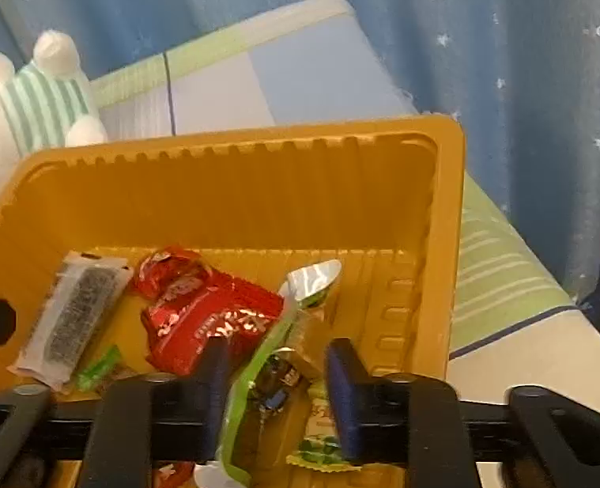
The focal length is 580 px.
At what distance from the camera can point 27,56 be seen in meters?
0.57

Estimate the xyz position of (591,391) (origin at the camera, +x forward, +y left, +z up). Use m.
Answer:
(0.228, -0.126, -0.064)

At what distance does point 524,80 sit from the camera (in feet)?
2.54

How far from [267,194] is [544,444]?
24.4 centimetres

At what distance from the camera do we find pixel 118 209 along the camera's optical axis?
34.6cm

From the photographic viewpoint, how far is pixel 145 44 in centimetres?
64.5

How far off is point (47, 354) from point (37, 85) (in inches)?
8.99

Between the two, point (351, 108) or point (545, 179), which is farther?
point (545, 179)

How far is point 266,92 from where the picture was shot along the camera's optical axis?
17.54 inches

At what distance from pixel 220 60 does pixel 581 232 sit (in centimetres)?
68.2

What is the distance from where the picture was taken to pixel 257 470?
242 millimetres

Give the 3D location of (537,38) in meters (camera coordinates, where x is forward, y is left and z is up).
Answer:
(0.702, -0.314, 0.265)

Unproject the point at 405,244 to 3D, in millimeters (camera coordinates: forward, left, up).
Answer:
(298, -53, -1)

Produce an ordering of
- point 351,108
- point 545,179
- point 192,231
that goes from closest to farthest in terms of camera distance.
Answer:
1. point 192,231
2. point 351,108
3. point 545,179

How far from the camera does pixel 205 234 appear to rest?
0.34 m

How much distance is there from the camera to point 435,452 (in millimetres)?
75

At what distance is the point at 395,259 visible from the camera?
11.79 inches

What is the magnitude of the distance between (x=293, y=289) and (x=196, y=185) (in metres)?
0.09

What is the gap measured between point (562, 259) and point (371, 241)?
0.79 metres

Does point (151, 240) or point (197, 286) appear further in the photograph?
point (151, 240)

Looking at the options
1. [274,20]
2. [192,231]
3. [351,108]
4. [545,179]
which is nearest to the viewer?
[192,231]

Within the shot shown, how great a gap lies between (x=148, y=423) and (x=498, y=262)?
241mm

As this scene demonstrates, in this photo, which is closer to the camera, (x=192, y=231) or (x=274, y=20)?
(x=192, y=231)
